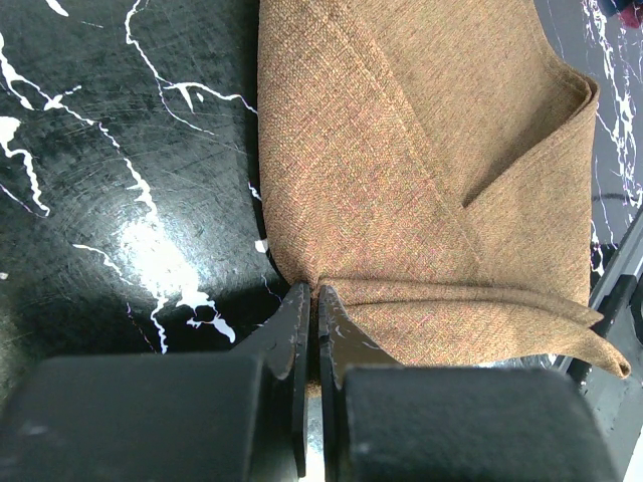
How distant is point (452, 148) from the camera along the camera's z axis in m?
0.203

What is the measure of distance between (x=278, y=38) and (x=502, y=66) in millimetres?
163

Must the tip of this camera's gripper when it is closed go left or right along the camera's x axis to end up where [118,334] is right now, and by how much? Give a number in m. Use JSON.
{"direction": "left", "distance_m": 0.060}

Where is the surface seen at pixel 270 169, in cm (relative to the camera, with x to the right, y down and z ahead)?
(-1.9, -2.7, 13.9)

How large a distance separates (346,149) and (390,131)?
2.4 centimetres

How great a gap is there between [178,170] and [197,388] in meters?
0.106

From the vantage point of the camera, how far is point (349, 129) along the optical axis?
0.152 m

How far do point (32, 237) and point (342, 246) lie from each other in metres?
0.102

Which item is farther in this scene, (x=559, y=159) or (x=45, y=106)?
(x=559, y=159)

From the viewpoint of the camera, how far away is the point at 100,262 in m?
0.116

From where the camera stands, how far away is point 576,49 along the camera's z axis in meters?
0.303

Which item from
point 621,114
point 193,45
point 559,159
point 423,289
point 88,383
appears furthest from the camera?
point 621,114

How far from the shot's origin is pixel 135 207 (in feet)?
0.398

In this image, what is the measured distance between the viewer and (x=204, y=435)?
3.7 centimetres

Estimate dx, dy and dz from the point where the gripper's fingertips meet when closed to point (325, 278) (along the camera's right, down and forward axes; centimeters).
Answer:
(0.3, -0.6, 0.4)

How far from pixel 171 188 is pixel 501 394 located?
11.9 centimetres

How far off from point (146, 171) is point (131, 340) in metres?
0.053

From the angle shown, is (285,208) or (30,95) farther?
(285,208)

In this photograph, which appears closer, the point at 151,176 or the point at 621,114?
the point at 151,176

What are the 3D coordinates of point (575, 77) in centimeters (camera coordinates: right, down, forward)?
(17.4, -11.5, 26.7)

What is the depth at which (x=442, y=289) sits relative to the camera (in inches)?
7.08

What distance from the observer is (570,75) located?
0.877 ft

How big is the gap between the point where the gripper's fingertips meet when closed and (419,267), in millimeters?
58

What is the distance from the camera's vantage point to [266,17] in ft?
0.448

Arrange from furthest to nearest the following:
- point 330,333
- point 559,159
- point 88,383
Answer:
point 559,159 → point 330,333 → point 88,383

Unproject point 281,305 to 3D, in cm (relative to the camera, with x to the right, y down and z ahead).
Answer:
(-1.2, 1.9, 11.9)

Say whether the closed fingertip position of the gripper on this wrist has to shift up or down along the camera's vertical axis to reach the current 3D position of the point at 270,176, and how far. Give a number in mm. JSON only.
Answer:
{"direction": "up", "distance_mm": 44}
